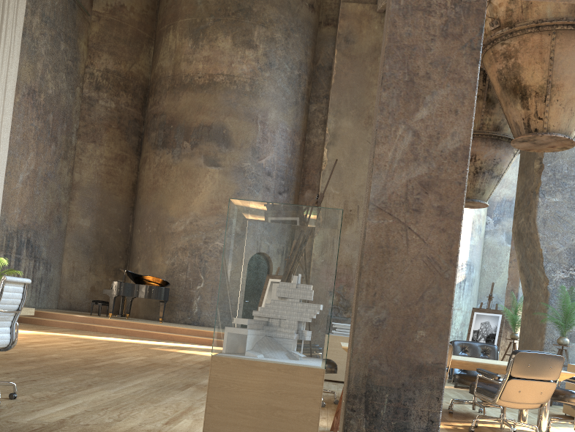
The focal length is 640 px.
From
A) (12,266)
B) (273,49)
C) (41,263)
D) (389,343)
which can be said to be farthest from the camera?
(273,49)

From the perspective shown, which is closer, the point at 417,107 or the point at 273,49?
the point at 417,107

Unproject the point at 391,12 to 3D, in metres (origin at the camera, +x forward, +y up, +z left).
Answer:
(4.44, 1.32, -0.68)

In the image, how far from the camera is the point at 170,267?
1799cm

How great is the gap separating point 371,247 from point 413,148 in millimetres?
697

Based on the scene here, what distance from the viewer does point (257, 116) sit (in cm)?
1870

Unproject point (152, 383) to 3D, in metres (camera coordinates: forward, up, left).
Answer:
(7.20, -1.92, 1.56)

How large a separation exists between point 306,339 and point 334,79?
21.9 metres

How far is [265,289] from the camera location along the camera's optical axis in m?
58.8

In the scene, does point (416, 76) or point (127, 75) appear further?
point (127, 75)

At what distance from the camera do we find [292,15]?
19540 millimetres

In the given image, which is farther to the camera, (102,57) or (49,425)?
(102,57)

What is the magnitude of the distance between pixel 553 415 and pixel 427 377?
5.57 m

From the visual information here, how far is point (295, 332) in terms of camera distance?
31326 millimetres

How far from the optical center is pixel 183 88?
61.8 feet

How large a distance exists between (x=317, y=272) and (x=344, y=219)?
1845 inches

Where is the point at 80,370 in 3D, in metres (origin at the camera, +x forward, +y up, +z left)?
(7.64, -1.87, 2.54)

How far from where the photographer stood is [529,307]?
36.8ft

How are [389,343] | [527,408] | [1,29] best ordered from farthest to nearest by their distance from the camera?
[1,29], [527,408], [389,343]

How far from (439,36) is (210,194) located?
14115 millimetres

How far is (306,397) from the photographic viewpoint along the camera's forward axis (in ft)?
10.5

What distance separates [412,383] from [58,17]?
16.1m

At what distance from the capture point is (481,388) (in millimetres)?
6297
